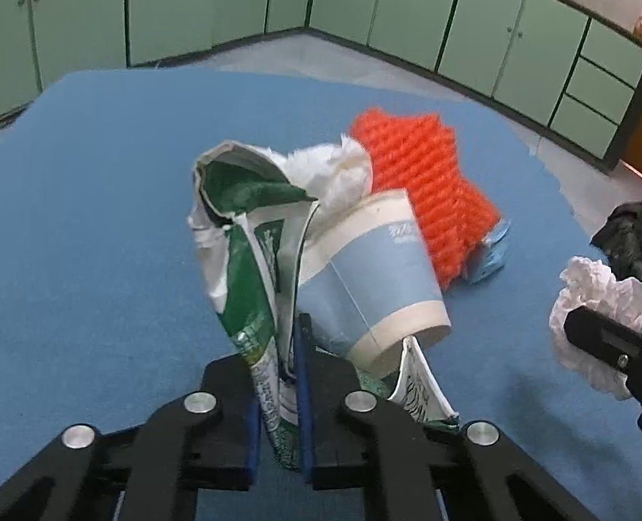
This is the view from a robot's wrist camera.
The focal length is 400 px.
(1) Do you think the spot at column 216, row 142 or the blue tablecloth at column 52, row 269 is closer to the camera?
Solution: The blue tablecloth at column 52, row 269
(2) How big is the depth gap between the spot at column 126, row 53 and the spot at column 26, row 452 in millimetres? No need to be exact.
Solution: About 1233 millimetres
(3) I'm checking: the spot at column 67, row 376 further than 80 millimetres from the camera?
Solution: Yes
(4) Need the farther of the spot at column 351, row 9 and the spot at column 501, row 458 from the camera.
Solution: The spot at column 351, row 9
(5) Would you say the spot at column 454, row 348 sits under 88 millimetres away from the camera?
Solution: No
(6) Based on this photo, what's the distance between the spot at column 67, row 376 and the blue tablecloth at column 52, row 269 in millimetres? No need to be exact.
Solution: About 74 millimetres
